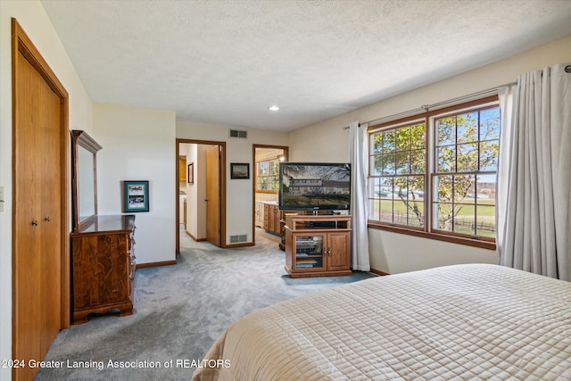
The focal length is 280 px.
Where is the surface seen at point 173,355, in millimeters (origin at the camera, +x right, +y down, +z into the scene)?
(-824, 1215, 2068)

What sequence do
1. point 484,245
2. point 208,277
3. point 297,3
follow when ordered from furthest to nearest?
1. point 208,277
2. point 484,245
3. point 297,3

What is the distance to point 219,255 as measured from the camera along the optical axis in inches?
197

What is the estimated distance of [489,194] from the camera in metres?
2.82

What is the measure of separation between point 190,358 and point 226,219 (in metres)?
3.60

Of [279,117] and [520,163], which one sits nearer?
[520,163]

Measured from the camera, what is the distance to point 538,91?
228 centimetres

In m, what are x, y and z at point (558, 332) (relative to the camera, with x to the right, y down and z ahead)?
(1.03, 0.53, 1.06)

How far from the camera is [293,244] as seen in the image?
394 cm

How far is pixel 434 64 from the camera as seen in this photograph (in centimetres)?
271

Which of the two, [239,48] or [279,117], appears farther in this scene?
[279,117]

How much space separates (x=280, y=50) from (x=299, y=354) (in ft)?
7.59

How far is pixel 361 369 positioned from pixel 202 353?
5.44 feet

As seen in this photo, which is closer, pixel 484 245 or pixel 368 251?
pixel 484 245

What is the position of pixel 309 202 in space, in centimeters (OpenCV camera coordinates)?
(35, 17, 418)

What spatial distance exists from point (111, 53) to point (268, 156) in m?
5.68

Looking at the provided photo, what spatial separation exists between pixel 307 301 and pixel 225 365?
1.44 ft

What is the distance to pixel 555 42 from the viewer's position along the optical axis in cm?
226

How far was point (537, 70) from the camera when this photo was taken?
2338 mm

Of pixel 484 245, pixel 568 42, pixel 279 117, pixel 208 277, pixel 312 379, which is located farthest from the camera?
pixel 279 117

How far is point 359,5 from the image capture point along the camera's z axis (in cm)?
183

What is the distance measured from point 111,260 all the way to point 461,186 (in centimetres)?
364

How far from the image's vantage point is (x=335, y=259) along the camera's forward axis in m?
4.01
